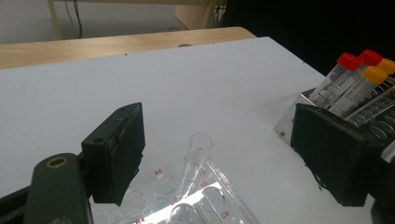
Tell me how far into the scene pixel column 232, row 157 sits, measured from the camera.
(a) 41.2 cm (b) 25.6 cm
b
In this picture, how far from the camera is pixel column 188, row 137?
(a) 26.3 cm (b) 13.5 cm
a
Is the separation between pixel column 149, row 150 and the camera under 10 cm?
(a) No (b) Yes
a
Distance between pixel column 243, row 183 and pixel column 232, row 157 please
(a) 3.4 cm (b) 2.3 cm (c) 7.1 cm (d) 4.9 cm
a
